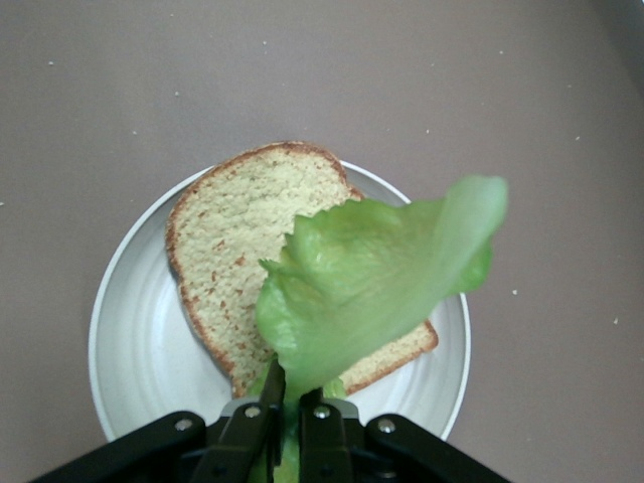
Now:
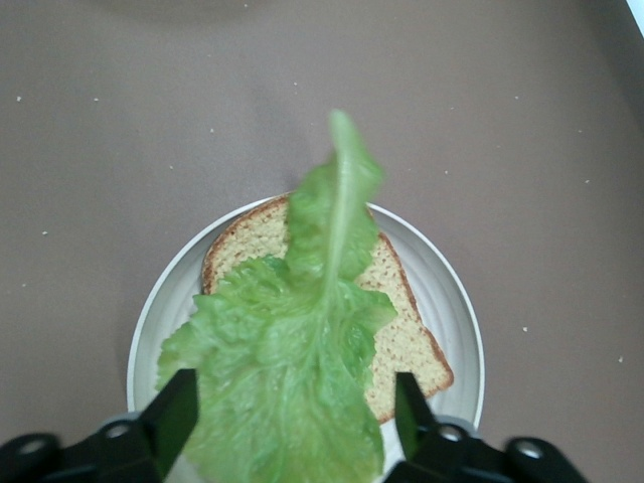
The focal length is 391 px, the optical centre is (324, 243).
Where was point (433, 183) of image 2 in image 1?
[413, 143]
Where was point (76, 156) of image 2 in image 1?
[33, 122]
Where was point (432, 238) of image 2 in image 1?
[414, 200]
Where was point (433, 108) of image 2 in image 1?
[412, 65]
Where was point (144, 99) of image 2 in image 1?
[104, 62]
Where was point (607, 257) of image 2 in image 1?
[599, 216]
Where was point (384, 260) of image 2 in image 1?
hidden
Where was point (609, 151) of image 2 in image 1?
[599, 107]
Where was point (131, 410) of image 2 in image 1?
[94, 380]
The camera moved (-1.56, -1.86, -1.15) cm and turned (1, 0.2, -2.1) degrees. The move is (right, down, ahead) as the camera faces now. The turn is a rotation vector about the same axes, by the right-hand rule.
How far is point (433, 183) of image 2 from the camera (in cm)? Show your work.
In image 1: (413, 143)
Lens distortion: small
With the camera's turn undone = (413, 143) rotated by (-1, -0.2, 2.1) degrees = (415, 154)
Shift in y = 154 - 183 = -29 px
Pixels from centre = 154 - 243 = -89 px
Depth = (focal length * move down - pixels from centre * move ahead) / shift = (391 * (-1.86) - (-89) * (-1.15)) / (-29) = (-727.26 - 102.35) / (-29) = -829.61 / (-29) = 28.6 cm
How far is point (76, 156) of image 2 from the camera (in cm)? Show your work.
In image 1: (33, 122)
Lens distortion: small
With the camera's turn undone = (33, 122) rotated by (-1, -0.2, 2.1) degrees = (37, 119)
Shift in x = 37 - 76 = -39 px
Pixels from centre = 37 - 324 = -287 px
Depth = (focal length * move right - pixels from centre * move ahead) / shift = (391 * (-1.56) - (-287) * (-1.15)) / (-39) = (-609.96 - 330.05) / (-39) = -940.01 / (-39) = 24.1 cm
